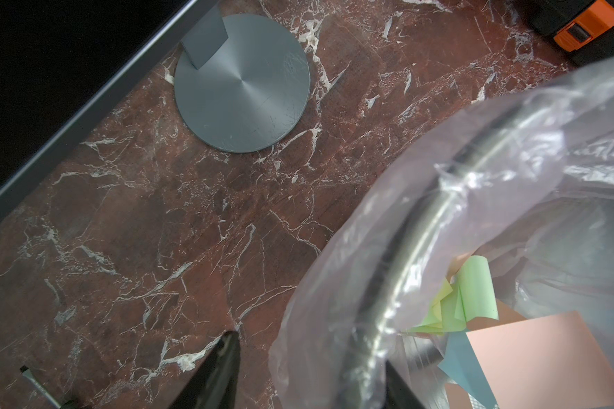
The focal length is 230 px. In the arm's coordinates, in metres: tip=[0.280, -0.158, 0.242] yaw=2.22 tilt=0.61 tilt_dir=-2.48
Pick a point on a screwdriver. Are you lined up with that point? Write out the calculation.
Screwdriver: at (41, 386)
Spot straight below the gripper: (295, 270)
Gap right in the image ≈ -0.338 m
Gap up in the image ≈ -0.141 m
Image right, in the arm's axes = (cos(yaw), sin(yaw)) = (cos(2.22), sin(2.22)) = (-0.605, 0.797)
Image up, in the arm's axes = (-sin(yaw), cos(yaw)) = (-0.797, -0.605)
Move = gap right × image right + gap up × image up = -0.338 × (-0.605, 0.797) + (-0.141) × (-0.797, -0.605) = (0.317, -0.184) m
New position = tip + move = (0.280, -0.158) + (0.317, -0.184) = (0.597, -0.342) m
Distance to move = √(0.317² + (-0.184)²) = 0.367 m
Lined up (within 0.02 m)? 0.367 ≥ 0.02, so no
